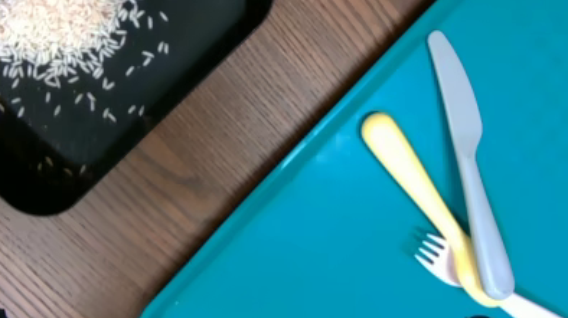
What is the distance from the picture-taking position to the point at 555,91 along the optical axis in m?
0.326

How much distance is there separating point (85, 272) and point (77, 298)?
19 millimetres

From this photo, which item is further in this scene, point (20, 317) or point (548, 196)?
point (548, 196)

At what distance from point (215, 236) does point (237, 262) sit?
2.9cm

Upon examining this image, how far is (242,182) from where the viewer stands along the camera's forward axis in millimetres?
299

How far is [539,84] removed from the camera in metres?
0.323

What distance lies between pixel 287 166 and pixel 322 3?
10.1cm

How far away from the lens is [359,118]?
11.94 inches

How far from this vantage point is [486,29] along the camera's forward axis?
309mm

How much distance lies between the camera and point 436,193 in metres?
0.319

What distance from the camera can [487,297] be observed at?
33.6 centimetres

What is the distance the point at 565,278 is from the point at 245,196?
0.242m

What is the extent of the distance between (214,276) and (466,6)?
23.4 centimetres

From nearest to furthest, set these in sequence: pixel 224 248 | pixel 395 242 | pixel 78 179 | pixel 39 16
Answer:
pixel 39 16 < pixel 78 179 < pixel 224 248 < pixel 395 242

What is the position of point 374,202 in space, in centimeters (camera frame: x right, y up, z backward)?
(5.8, -2.9, -31.6)

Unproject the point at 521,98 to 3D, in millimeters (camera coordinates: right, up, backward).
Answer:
(154, 39, -322)

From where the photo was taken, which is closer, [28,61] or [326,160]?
[28,61]

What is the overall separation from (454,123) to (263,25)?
0.451 feet

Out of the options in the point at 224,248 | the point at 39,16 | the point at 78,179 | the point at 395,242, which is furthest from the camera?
the point at 395,242

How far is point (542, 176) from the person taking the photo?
1.103 ft

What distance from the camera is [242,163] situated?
0.973 feet

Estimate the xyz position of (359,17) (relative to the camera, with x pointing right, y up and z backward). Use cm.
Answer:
(4.5, 8.6, -29.4)

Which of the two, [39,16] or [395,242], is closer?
[39,16]
